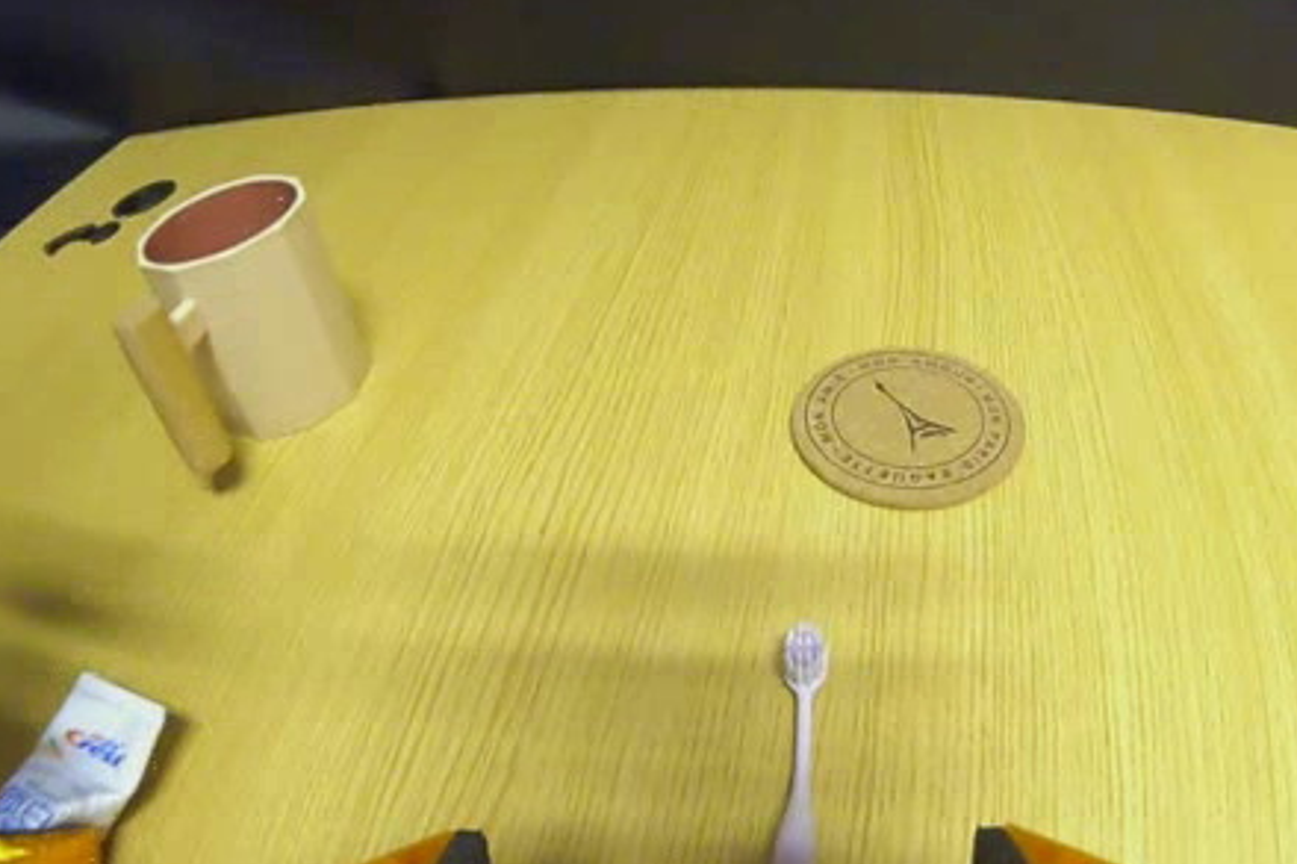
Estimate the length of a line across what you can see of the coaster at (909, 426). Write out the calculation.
Physical size ~ 9.2 cm
Edge pixels: (791, 429), (1024, 429)
Size in the image = 1024 - 791 = 233 px
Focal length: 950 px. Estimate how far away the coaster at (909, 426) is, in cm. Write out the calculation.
Distance = focal length * physical size / size in the image = 950 * 9.2 / 233 = 37.5 cm
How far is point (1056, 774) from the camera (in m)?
0.247
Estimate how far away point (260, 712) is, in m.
0.284
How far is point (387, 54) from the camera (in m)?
0.610
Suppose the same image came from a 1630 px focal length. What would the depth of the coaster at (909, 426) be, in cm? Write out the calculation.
Distance = focal length * physical size / size in the image = 1630 * 9.2 / 233 = 64.4 cm
